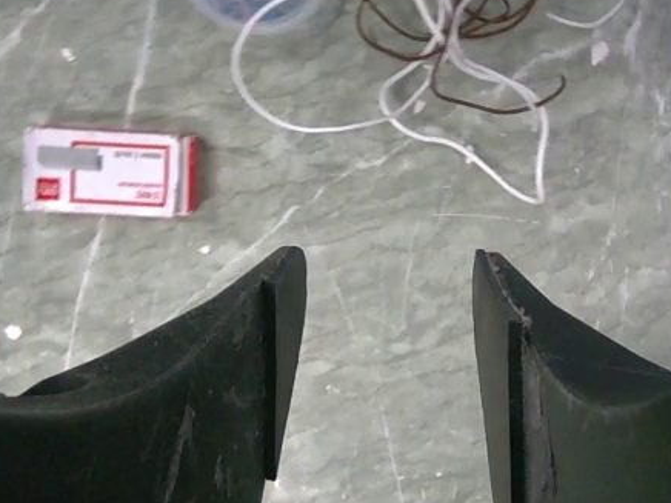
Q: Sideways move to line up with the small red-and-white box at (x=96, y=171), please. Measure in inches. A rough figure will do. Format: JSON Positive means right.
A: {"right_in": -5}
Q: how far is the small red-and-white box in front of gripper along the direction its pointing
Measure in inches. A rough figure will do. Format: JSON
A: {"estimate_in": 4}
